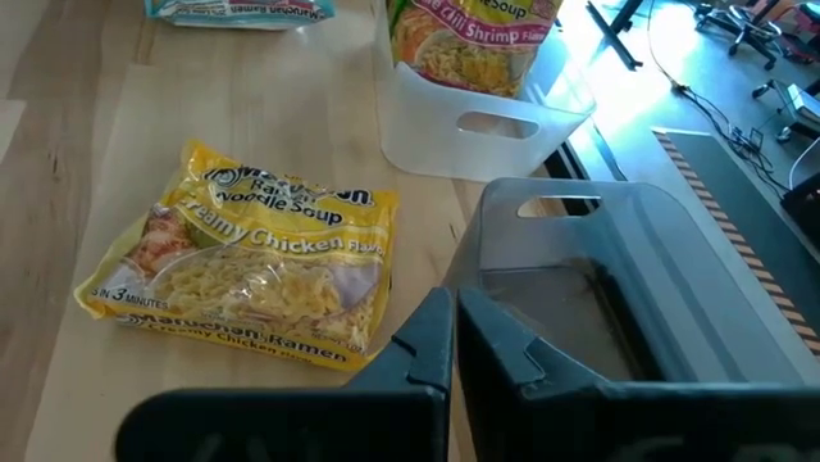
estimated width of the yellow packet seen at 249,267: 13 centimetres
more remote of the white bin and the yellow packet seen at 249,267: the white bin
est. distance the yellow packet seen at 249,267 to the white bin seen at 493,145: 19 centimetres
